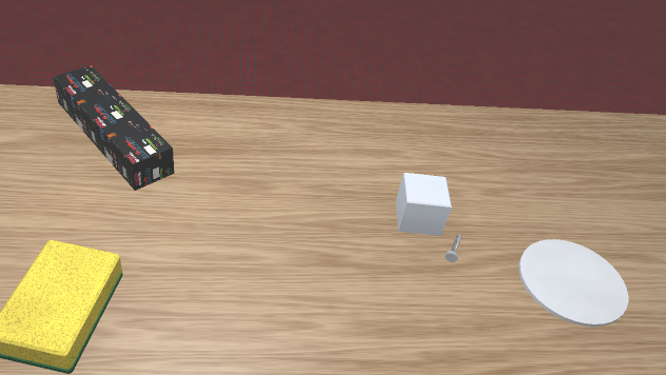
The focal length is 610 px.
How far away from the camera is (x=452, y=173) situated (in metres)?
0.696

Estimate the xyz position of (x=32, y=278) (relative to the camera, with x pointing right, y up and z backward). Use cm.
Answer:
(-24.5, -7.4, -48.3)

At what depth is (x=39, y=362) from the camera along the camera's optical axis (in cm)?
45.4

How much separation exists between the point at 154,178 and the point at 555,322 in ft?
1.343

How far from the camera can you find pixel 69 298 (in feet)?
1.556

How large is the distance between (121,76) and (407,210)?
1889 millimetres

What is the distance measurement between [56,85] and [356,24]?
219.5 centimetres

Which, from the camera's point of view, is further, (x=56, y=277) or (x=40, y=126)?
(x=40, y=126)

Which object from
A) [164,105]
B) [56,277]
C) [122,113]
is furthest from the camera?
[164,105]

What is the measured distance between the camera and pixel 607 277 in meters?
0.606

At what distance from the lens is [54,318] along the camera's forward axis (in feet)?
1.509

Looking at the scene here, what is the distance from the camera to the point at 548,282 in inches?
23.25

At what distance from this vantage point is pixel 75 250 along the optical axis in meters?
0.509

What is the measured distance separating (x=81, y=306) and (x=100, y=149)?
0.222 meters

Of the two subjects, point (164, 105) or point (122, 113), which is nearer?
point (122, 113)

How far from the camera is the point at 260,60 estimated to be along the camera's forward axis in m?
2.417

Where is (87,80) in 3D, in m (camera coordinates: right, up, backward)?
(-0.279, 0.122, -0.671)

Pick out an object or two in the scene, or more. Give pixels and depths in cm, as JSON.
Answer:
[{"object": "coaster", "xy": [573, 282], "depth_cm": 59.5}, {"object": "box", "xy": [115, 126], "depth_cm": 61.9}, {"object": "sponge", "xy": [56, 307], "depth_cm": 46.7}, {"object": "block", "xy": [423, 203], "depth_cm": 59.0}]
